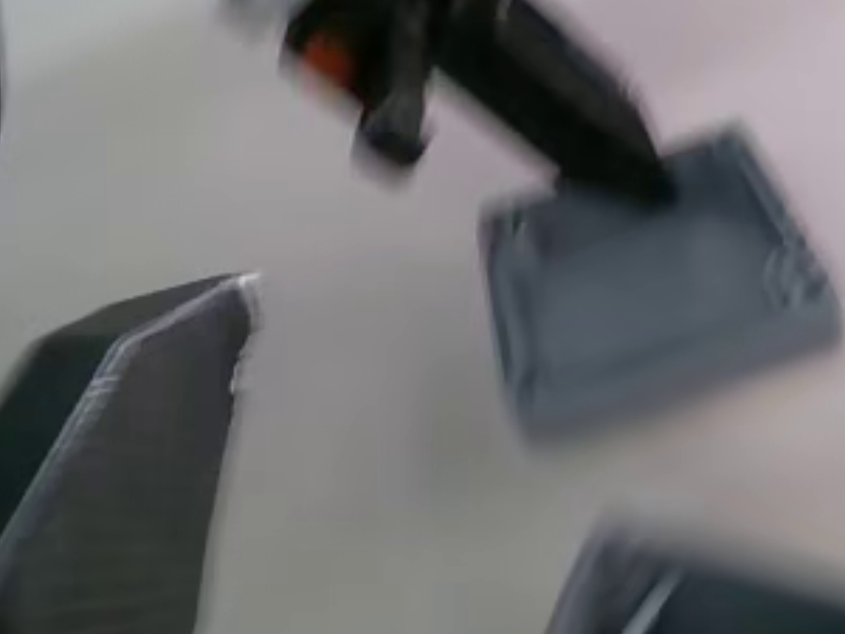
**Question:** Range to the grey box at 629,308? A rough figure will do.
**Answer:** 26 centimetres

